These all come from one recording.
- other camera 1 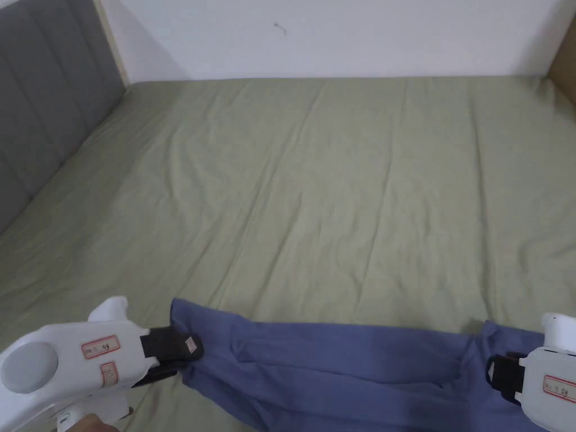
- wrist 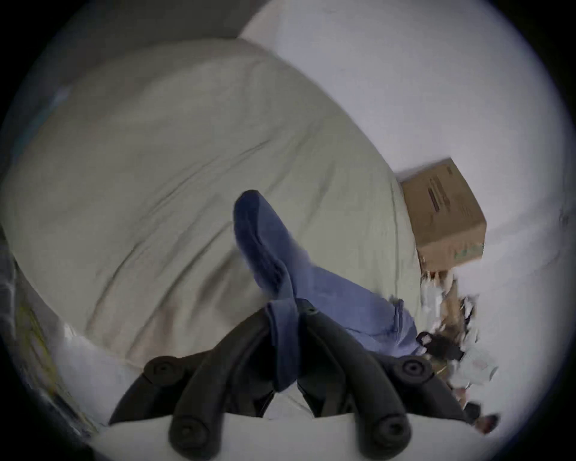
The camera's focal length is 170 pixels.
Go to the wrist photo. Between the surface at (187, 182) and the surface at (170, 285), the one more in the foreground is the surface at (170, 285).
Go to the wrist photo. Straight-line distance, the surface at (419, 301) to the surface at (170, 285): 93.9 cm.
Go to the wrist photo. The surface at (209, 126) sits 21.9 cm from the camera.
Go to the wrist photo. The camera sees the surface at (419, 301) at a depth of 62.0 cm.
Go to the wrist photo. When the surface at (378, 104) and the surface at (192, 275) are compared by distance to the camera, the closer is the surface at (192, 275).
